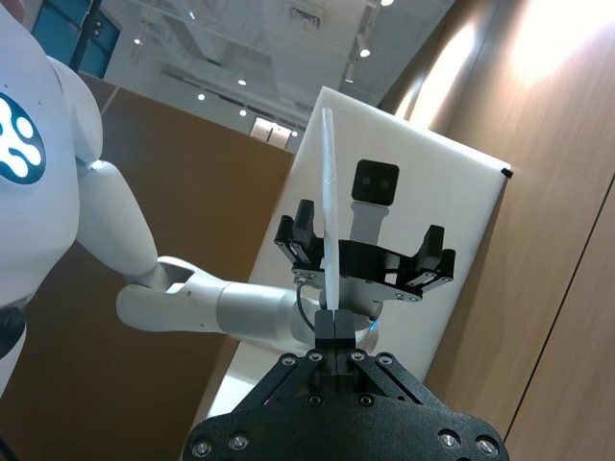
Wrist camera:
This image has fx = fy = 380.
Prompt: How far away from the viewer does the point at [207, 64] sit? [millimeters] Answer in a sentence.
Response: The z-distance from the camera to the point at [207, 64] is 4875 mm.

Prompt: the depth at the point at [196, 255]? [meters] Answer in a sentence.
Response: Seen from the camera, the point at [196, 255] lies at a depth of 0.952 m.

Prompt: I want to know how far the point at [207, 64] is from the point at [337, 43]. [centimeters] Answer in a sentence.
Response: The point at [207, 64] and the point at [337, 43] sit about 194.5 cm from each other.

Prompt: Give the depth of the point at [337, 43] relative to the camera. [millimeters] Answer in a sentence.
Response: Seen from the camera, the point at [337, 43] lies at a depth of 3821 mm.

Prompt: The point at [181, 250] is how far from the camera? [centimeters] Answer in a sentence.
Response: The camera is separated from the point at [181, 250] by 95.1 cm.

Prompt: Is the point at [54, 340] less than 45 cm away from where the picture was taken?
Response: No.

